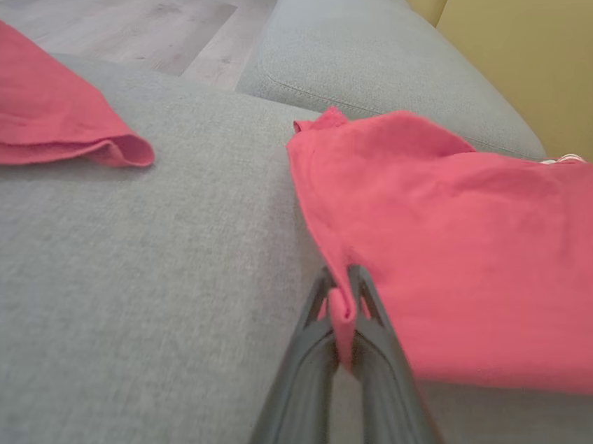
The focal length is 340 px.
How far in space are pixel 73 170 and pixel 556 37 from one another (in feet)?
2.99

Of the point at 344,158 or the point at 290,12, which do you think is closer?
the point at 344,158

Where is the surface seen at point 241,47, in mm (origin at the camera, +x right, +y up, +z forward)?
(-237, 773, 1606)

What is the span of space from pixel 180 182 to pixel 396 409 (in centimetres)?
19.4

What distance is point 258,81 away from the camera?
0.53m

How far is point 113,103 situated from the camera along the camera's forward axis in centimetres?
28.0

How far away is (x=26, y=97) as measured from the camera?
0.21m

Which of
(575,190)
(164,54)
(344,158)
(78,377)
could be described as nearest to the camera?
(78,377)

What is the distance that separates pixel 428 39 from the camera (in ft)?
2.83

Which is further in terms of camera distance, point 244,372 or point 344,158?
point 344,158

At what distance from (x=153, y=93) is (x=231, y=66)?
4.001 ft

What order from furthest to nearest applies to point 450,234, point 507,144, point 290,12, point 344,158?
1. point 290,12
2. point 507,144
3. point 344,158
4. point 450,234

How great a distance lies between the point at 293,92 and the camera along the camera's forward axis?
20.04 inches

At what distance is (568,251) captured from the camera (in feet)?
0.70

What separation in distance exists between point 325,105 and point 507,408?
451 millimetres

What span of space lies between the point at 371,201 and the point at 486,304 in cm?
9.0

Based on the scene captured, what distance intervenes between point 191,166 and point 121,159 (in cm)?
4.0

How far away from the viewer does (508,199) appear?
0.24m

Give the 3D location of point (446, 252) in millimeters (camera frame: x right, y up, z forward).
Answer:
(90, -18, 196)

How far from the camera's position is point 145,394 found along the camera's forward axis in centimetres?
13.0

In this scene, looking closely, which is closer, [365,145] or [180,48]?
[365,145]

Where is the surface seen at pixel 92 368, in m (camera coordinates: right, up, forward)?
(-0.077, -0.056, 0.134)

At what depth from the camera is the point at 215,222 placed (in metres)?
0.20
